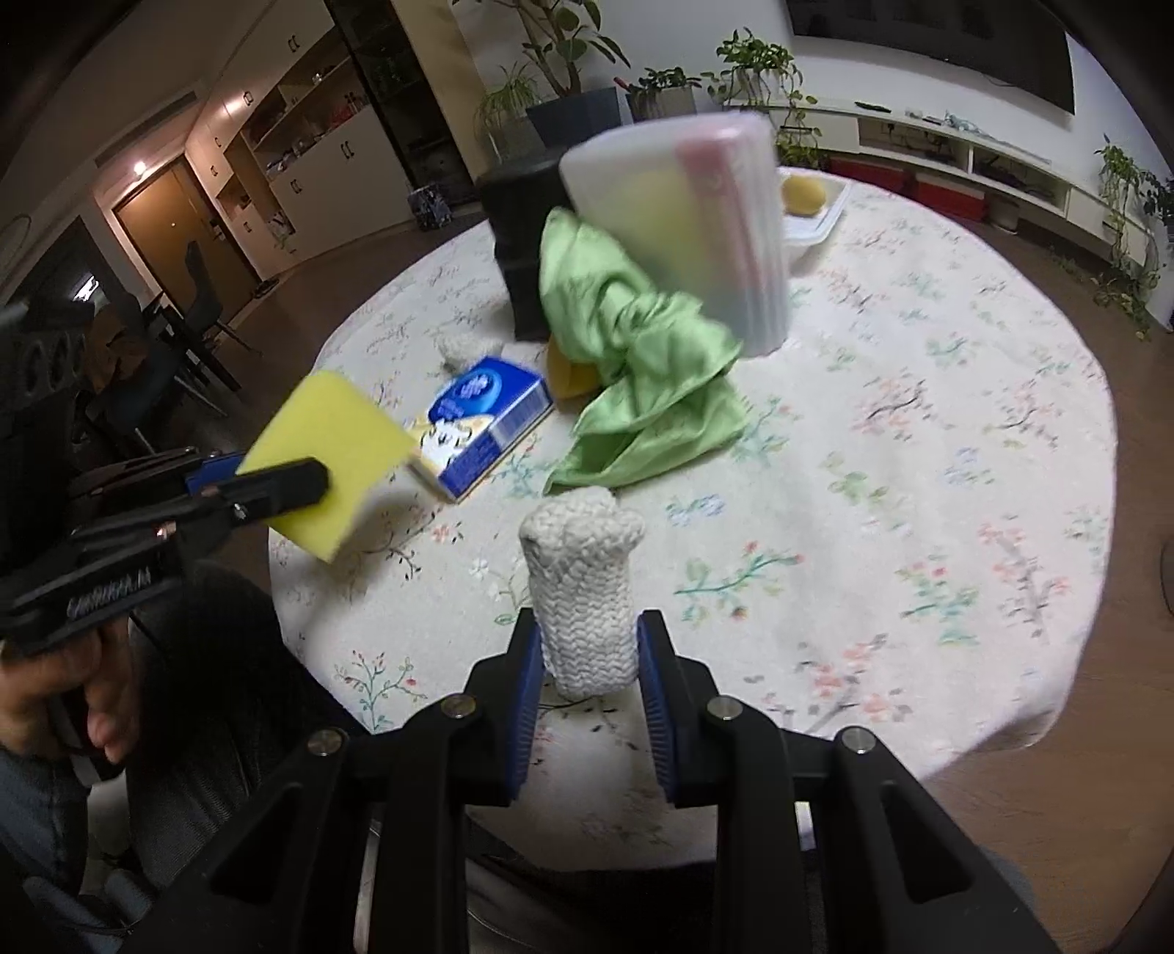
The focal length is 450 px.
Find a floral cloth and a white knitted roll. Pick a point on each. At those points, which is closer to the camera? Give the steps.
Floral cloth: pixel (894, 555), depth: about 14.4 cm
White knitted roll: pixel (577, 541), depth: about 9.7 cm
Depths: 9.7 < 14.4
Closer: white knitted roll
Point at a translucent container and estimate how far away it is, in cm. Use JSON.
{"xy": [687, 194], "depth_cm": 16.1}
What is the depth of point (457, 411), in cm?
21.7
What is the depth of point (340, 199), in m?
2.302
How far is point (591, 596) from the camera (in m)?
0.104
